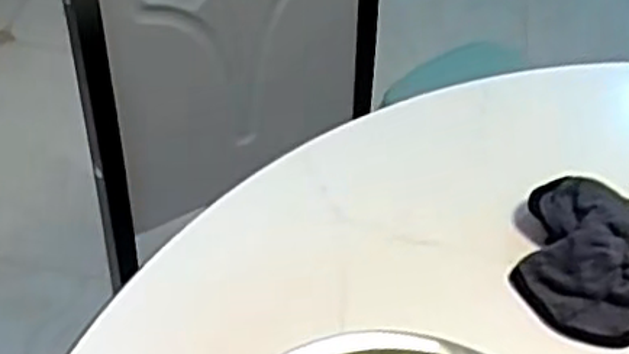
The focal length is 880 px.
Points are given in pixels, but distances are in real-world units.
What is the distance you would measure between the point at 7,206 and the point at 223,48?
90.7 centimetres

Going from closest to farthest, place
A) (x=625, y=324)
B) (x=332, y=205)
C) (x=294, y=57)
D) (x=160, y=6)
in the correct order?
1. (x=625, y=324)
2. (x=332, y=205)
3. (x=160, y=6)
4. (x=294, y=57)

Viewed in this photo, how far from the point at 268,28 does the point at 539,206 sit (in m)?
0.350

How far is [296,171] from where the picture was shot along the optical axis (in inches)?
30.95

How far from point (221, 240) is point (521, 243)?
25.1 centimetres

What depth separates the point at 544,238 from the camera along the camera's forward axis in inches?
30.02

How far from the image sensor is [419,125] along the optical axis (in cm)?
87.4

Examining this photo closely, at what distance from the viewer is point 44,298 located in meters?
1.485

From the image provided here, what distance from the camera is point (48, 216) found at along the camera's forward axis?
1.614 meters

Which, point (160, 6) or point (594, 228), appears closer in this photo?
point (594, 228)

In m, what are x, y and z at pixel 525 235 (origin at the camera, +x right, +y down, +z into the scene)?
(0.176, 0.050, 0.768)

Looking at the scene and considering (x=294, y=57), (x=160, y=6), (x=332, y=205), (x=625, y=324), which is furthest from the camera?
(x=294, y=57)

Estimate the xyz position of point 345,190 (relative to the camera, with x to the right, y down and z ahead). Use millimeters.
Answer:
(27, 12, 799)

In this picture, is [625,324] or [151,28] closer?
[625,324]

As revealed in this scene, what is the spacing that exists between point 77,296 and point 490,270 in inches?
36.27

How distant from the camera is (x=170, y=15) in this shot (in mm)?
892

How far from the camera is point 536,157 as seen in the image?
925mm

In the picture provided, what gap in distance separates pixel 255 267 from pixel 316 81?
1.051 ft

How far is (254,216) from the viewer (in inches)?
30.18

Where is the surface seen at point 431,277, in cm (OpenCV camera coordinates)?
(9.7, 8.5, 75.8)

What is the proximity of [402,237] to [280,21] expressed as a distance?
11.90 inches

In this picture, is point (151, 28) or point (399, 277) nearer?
point (399, 277)

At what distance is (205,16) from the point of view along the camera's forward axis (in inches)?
35.47
